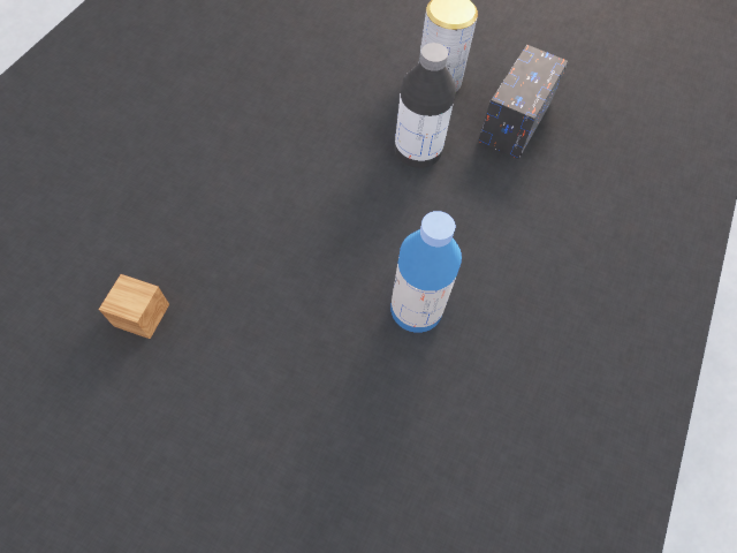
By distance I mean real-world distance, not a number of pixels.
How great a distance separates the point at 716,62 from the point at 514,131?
0.400 meters

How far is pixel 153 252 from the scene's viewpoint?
0.689 m

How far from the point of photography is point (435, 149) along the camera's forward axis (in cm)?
74.0

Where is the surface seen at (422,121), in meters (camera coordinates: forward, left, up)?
(0.689, -0.064, 0.186)

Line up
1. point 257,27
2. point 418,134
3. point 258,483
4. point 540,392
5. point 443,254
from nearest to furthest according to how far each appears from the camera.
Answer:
point 443,254
point 258,483
point 540,392
point 418,134
point 257,27

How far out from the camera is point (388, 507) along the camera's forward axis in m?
0.565

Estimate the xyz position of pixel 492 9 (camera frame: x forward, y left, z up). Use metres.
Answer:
(0.922, -0.199, 0.428)

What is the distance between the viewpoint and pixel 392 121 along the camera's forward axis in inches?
31.58

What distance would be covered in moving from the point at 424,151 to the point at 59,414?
0.515m

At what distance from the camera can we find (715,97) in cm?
84.8

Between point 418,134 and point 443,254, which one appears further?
point 418,134

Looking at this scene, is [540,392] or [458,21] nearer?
[540,392]

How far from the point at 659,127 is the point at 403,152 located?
0.376m

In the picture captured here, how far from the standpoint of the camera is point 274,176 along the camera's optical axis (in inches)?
29.50

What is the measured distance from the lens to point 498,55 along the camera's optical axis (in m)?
0.872

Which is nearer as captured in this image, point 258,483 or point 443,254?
point 443,254

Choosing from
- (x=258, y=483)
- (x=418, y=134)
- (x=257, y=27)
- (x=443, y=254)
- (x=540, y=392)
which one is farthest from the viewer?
(x=257, y=27)

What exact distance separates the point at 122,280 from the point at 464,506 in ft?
1.402

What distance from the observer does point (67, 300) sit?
65.6 centimetres

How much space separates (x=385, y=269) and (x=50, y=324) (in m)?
0.384

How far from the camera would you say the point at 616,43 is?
2.938ft

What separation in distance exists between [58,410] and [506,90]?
2.095 feet

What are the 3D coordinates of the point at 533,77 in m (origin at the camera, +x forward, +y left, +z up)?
(0.744, -0.214, 0.257)
